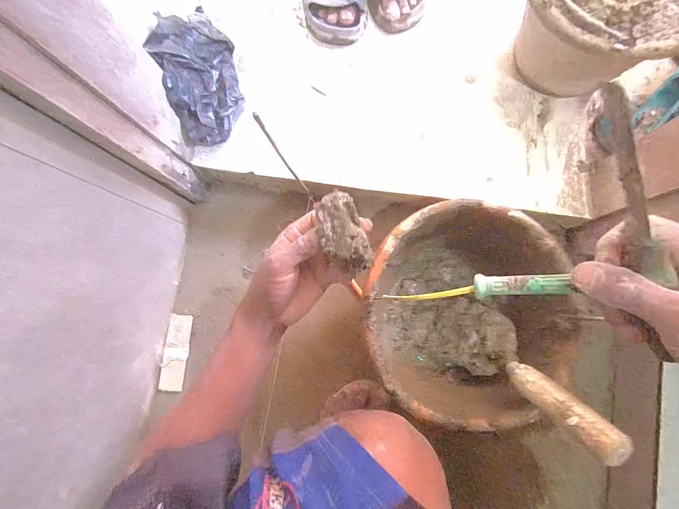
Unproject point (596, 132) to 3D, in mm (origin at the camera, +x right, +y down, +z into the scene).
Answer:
(428, -202, 533)

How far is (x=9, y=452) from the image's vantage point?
39.0 centimetres

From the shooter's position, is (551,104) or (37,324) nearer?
(37,324)

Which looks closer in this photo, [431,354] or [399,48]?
[431,354]

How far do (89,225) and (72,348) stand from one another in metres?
0.170

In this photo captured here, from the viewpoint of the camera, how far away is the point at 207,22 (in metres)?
0.583

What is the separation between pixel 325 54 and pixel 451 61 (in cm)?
22.6

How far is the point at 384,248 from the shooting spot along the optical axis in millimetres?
434

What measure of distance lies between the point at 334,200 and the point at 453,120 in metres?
0.377

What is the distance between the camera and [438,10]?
569mm

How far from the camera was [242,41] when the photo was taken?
610mm

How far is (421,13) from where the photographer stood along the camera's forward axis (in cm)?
57.2

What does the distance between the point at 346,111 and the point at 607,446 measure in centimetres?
56.8

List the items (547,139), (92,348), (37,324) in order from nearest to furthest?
(37,324) < (92,348) < (547,139)

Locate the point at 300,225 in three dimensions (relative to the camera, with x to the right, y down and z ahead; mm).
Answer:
(-41, -31, 348)

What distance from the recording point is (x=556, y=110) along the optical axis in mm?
548

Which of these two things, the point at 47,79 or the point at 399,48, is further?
the point at 399,48

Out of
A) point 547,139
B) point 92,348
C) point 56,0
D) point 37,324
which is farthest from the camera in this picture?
point 547,139

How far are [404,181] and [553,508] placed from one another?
2.077ft

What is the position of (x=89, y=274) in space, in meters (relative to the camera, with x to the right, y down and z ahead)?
(-0.349, 0.028, 0.465)

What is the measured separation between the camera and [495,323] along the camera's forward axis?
45.7 centimetres

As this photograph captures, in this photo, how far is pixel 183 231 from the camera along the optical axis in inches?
25.36

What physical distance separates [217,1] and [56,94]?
1.357ft
